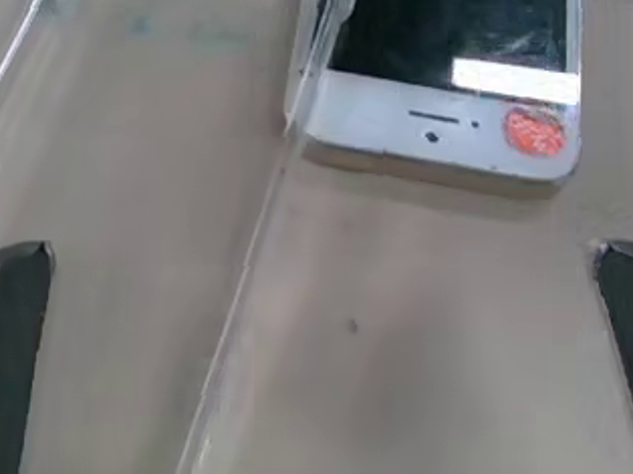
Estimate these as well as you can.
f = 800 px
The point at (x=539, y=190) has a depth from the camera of 0.148m.
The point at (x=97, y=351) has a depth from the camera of 0.127m.
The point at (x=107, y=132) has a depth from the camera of 0.145m.
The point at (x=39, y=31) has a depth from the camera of 0.154m.
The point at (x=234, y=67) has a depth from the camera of 0.155m.
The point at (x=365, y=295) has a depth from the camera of 0.136m.
